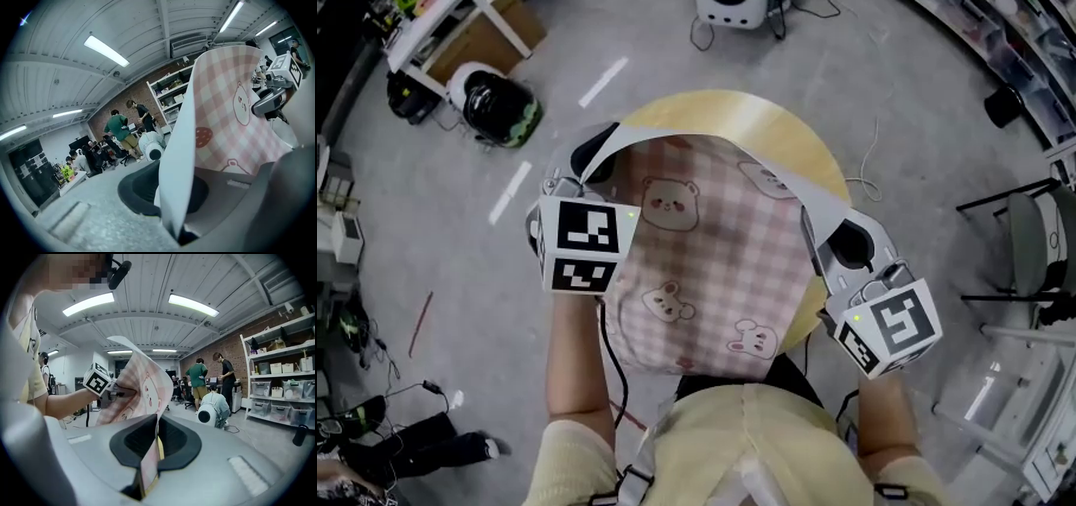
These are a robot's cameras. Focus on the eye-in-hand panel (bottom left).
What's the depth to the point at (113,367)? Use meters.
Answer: 4.737
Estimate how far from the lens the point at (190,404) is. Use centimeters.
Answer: 246.7
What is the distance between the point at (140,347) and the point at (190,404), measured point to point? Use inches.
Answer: 135.1
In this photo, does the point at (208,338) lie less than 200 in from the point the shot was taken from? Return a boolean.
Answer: true
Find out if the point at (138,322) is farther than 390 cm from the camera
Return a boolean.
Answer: false
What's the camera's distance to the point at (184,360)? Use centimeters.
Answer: 501.4
